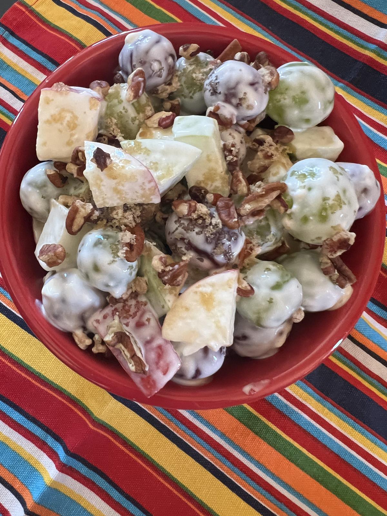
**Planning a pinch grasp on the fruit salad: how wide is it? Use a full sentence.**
The fruit salad is approximately 12.6 cm in width.

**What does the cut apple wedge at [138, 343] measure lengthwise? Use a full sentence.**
At full length, the cut apple wedge at [138, 343] measures close to 3.3 cm.

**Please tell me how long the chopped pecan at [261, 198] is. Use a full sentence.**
The span of the chopped pecan at [261, 198] along its longest direction is 1.9 cm.

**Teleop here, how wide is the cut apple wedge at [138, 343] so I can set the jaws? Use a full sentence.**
To fit around the cut apple wedge at [138, 343], the fingers should spread 1.9 cm.

